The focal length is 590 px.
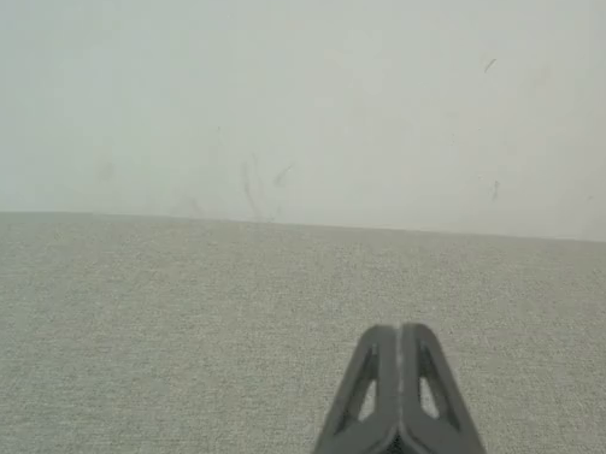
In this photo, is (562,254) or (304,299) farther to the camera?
(562,254)

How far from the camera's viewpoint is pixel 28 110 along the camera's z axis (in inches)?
24.92

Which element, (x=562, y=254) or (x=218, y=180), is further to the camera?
(x=218, y=180)

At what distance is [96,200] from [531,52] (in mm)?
465

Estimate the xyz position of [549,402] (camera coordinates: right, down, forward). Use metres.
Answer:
(0.120, 0.087, 0.275)

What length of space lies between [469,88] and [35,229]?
0.39 m

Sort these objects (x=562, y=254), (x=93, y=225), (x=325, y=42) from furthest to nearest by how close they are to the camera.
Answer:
1. (x=325, y=42)
2. (x=93, y=225)
3. (x=562, y=254)

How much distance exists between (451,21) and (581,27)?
12.5 cm

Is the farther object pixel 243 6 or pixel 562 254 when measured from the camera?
pixel 243 6

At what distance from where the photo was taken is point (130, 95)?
0.61 metres

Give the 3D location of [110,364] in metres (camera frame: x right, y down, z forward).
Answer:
(-0.095, 0.069, 0.318)

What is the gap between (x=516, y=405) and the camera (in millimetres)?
274

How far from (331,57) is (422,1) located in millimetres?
98

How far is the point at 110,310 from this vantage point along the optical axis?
14.37 inches

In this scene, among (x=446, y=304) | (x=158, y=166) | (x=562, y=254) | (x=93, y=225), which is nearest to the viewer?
(x=446, y=304)

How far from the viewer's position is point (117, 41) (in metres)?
0.59

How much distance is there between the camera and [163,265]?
41.9 centimetres

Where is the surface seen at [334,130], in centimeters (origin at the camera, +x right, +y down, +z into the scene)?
(3.2, -9.6, 60.7)

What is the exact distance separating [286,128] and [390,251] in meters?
0.23

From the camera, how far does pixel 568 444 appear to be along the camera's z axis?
0.25 m

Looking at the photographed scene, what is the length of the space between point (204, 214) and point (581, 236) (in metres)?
0.41

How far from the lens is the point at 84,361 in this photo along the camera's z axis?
32.1 cm

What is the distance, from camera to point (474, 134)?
0.59 meters
